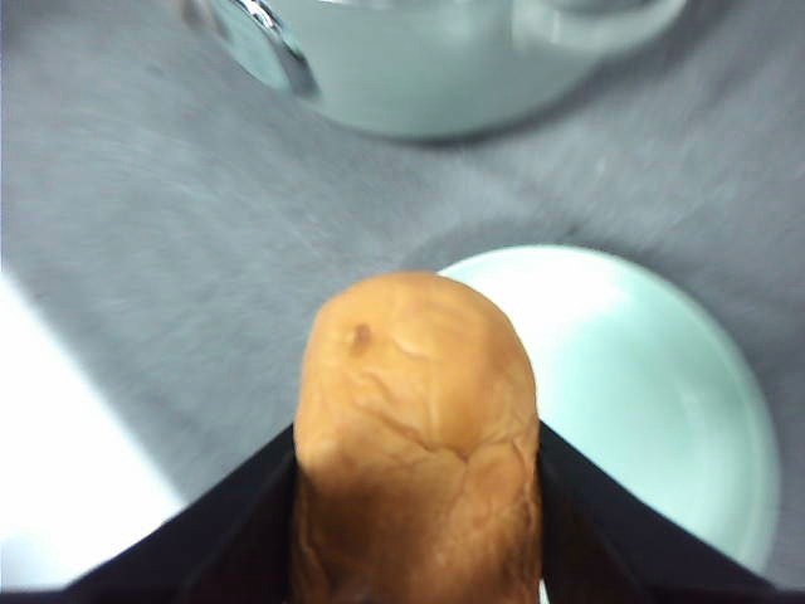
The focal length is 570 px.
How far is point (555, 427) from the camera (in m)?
0.291
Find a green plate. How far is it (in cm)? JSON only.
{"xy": [654, 379], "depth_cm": 28.8}
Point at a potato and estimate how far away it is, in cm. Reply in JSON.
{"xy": [415, 379], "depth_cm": 9.6}
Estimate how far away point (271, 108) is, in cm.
34.8
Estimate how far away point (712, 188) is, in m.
0.311
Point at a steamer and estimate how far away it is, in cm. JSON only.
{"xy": [428, 64], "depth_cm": 24.0}
